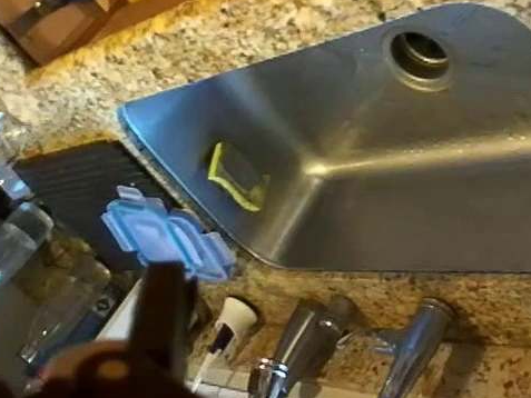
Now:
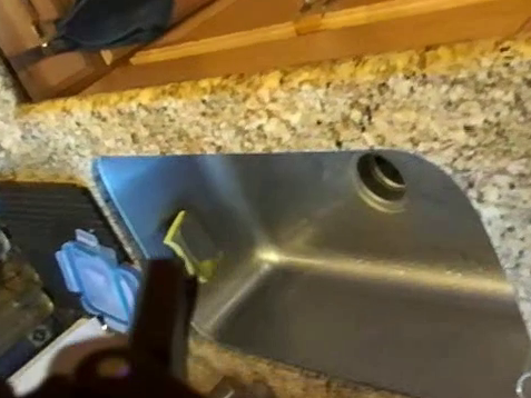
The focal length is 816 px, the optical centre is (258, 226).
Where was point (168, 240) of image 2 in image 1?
[212, 176]
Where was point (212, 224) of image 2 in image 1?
[251, 148]
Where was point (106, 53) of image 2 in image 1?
[101, 0]
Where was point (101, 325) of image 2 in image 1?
hidden
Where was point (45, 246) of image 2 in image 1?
[88, 213]
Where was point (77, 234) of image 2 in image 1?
[119, 191]
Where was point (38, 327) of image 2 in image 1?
[100, 297]
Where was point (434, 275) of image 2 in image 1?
[497, 144]
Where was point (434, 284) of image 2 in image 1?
[499, 153]
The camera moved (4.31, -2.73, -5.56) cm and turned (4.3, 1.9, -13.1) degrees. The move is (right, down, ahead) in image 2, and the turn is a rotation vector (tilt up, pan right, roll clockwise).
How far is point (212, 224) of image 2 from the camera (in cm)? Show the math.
In image 1: (251, 148)
Lens distortion: small
Corrected for the turn = (251, 148) rotated by (-4.3, -1.9, 13.1) degrees = (235, 206)
Disparity in x = 235 - 212 = 23 px
Pixels from centre = 235 - 258 = -23 px
Depth = (focal length * move right - pixels from centre * move ahead) / disparity = (816 * 4.31 - (-23) * (-5.56)) / 23 = (3516.96 - 127.88) / 23 = 3389.08 / 23 = 147.4 cm
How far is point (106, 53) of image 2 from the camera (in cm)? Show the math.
In image 1: (101, 0)
Lens distortion: small
Corrected for the turn = (101, 0) rotated by (-4.3, -1.9, 13.1) degrees = (124, 31)
Disparity in y = 31 - 53 = -22 px
Pixels from centre = 31 - 226 = -195 px
Depth = (focal length * move down - pixels from centre * move ahead) / disparity = (816 * (-2.73) - (-195) * (-5.56)) / (-22) = (-2227.68 - 1084.2) / (-22) = -3311.88 / (-22) = 150.5 cm
